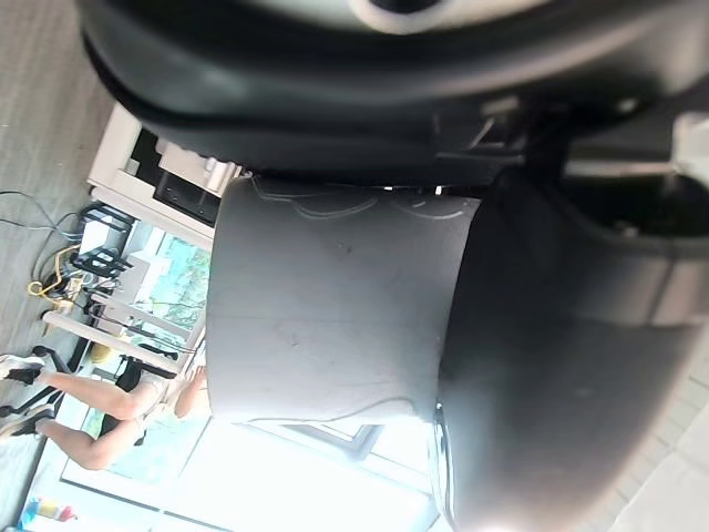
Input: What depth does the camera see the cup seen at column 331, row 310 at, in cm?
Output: Estimated at 7.1 cm.
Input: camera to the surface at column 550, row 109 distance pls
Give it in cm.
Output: Approximately 4.7 cm.
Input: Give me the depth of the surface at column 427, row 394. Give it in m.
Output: Around 0.074 m.
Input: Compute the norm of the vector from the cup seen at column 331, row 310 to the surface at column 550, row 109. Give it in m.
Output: My estimate is 0.052 m.
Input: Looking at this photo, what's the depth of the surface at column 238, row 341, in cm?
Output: Maybe 7.1 cm.
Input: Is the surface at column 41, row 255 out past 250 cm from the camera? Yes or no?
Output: No.
